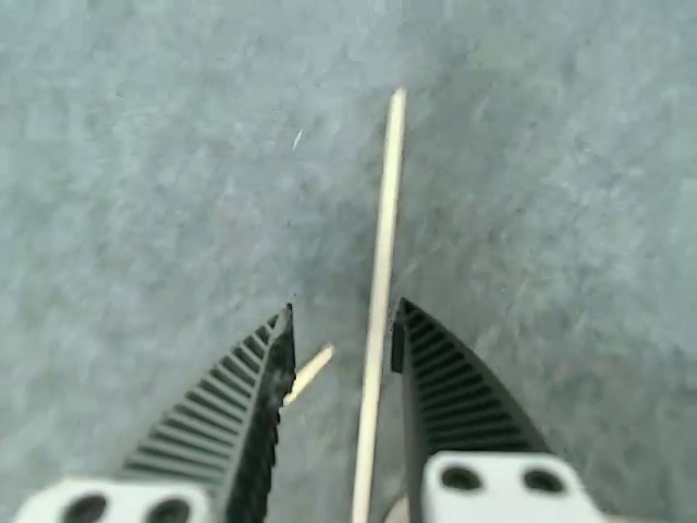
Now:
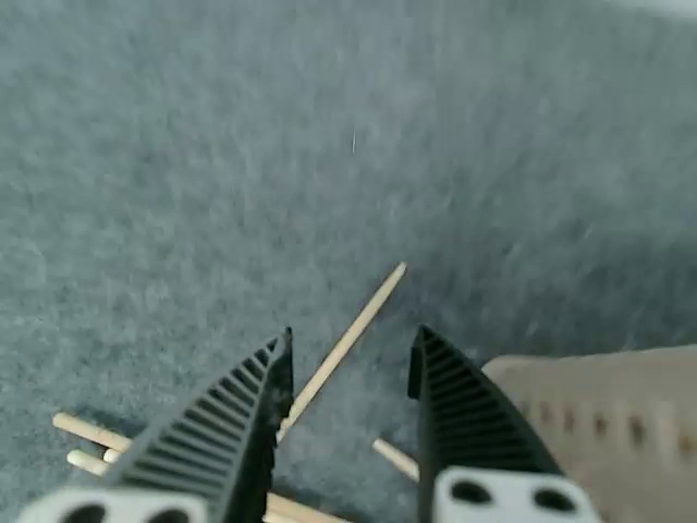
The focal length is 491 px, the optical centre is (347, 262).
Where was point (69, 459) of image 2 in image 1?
out of view
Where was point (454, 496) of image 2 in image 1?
on the gripper
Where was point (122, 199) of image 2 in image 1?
out of view
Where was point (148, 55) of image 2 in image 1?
out of view
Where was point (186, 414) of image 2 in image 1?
on the gripper
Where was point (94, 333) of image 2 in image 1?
out of view
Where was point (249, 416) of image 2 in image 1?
on the gripper
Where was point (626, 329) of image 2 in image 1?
hidden
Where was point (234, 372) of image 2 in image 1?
on the gripper
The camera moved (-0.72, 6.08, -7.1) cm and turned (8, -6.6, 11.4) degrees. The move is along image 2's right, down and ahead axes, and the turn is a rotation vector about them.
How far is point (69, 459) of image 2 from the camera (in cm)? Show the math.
Same point in image 1: out of view, so can't triangulate
Estimated depth ≈ 20.7 cm
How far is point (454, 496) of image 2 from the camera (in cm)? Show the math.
Same point in image 1: it moves with the camera, so can't triangulate
Estimated depth ≈ 7.2 cm
